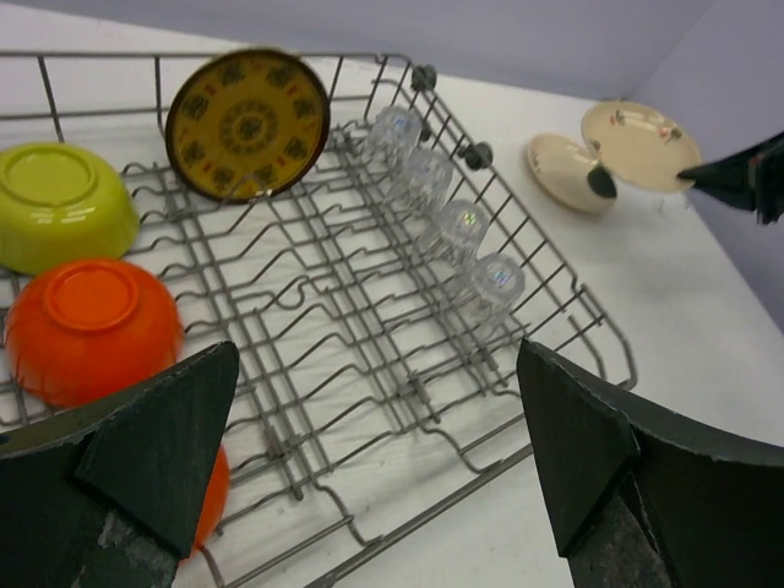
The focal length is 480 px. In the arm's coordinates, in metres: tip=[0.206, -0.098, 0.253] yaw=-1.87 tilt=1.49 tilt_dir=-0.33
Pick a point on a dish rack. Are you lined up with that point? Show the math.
Dish rack: at (374, 415)
Going straight down, the gripper lands at: (267, 526)
Error right in the picture: about 0.074 m
Error up in the picture: about 0.089 m
Picture right, in the arm's axes = (cos(yaw), sin(yaw)) = (cos(-1.87), sin(-1.87)) = (-0.295, -0.956)
Picture up, in the arm's axes = (-sin(yaw), cos(yaw)) = (0.956, -0.295)
Move = error right * picture right + error up * picture up = 0.074 * (-0.295, -0.956) + 0.089 * (0.956, -0.295) = (0.063, -0.097) m
Goal = tip + move = (0.206, -0.098) + (0.063, -0.097) = (0.269, -0.195) m
Length of the move = sqrt(0.063^2 + (-0.097)^2) = 0.116 m
Lined up (within 0.02 m)? 0.116 >= 0.02, so no
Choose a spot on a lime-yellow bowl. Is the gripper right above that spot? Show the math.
Lime-yellow bowl: at (66, 207)
Going straight down, the gripper lands at: (267, 526)
Error right in the picture: about -0.179 m
Error up in the picture: about 0.183 m
Picture right, in the arm's axes = (cos(yaw), sin(yaw)) = (cos(-1.87), sin(-1.87)) = (-0.295, -0.956)
Picture up, in the arm's axes = (-sin(yaw), cos(yaw)) = (0.956, -0.295)
Move = error right * picture right + error up * picture up = -0.179 * (-0.295, -0.956) + 0.183 * (0.956, -0.295) = (0.228, 0.117) m
Goal = tip + move = (0.206, -0.098) + (0.228, 0.117) = (0.434, 0.019) m
Length of the move = sqrt(0.228^2 + 0.117^2) = 0.256 m
Lined up (within 0.02 m)? 0.256 >= 0.02, so no
